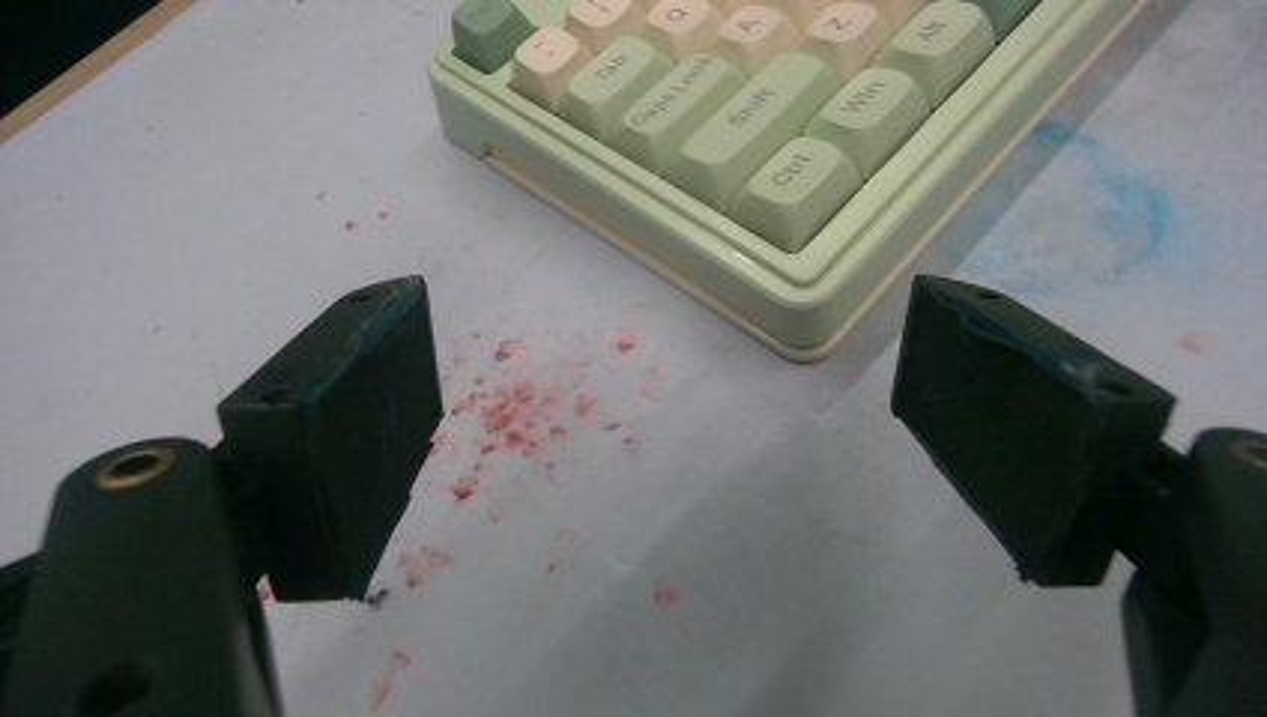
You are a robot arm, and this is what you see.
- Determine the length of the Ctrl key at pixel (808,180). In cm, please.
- About 2.3 cm.
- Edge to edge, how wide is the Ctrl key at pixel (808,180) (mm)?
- About 16 mm.
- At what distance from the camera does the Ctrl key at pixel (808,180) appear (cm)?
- About 12.7 cm.
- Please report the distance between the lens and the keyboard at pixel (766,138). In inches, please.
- About 5.4 in.
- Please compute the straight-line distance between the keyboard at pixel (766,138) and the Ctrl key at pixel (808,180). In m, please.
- About 0.016 m.
